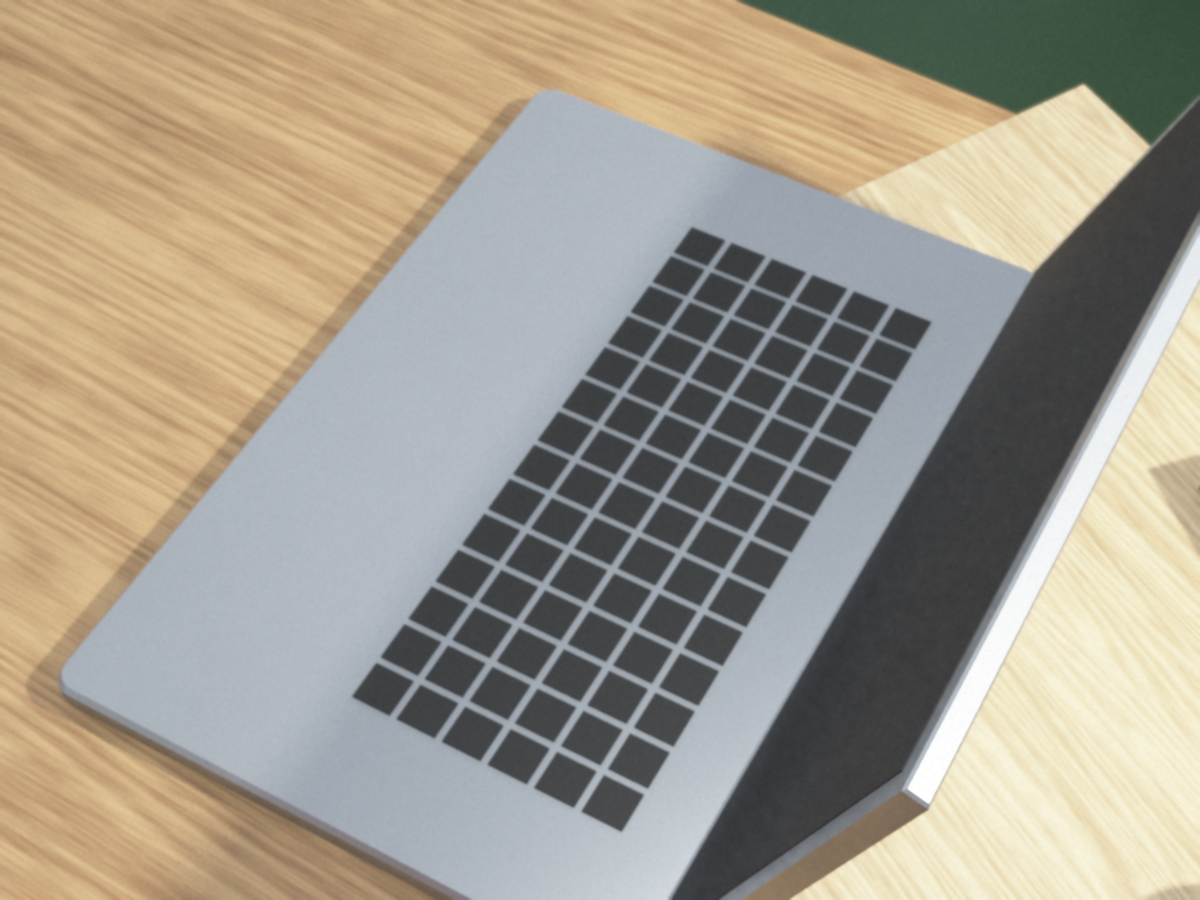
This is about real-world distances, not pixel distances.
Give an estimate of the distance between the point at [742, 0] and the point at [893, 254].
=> 146.1 cm
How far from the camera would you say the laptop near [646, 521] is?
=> 79.8 cm
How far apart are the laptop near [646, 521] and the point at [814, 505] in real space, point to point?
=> 6.5 cm
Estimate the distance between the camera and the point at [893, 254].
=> 88.0 cm
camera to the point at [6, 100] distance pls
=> 96.4 cm
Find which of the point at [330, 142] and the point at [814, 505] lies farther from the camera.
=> the point at [330, 142]
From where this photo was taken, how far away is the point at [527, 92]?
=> 96.3 cm
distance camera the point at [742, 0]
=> 228.2 cm
